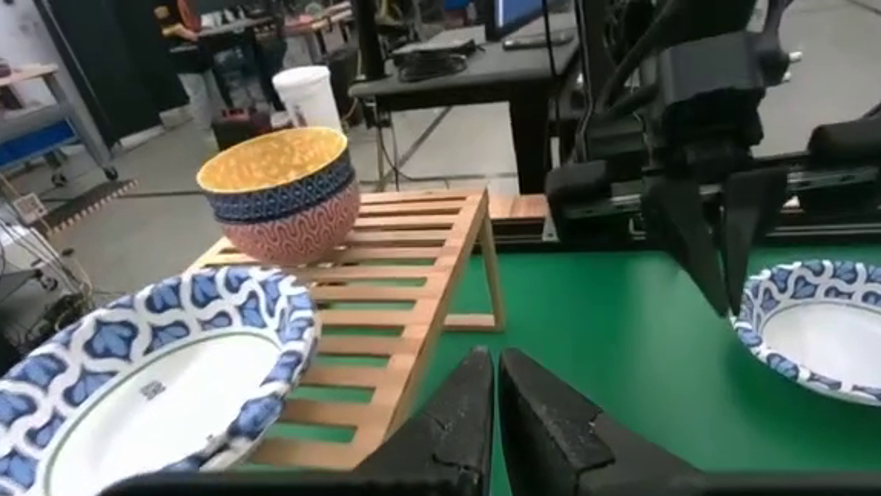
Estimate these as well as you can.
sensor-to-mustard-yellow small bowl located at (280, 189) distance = 35.5 cm
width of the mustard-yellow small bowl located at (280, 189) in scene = 10.9 cm
